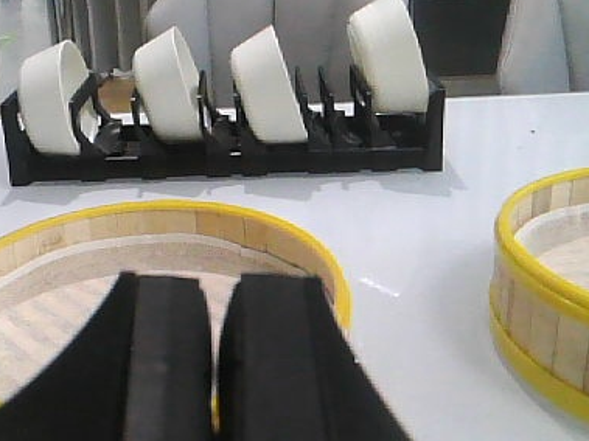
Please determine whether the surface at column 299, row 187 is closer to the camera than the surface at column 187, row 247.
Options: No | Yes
No

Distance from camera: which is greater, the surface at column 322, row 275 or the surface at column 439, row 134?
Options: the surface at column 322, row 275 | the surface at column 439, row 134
the surface at column 439, row 134

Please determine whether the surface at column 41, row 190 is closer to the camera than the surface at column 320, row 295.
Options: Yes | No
No

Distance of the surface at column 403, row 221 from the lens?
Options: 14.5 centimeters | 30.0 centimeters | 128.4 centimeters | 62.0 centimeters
62.0 centimeters

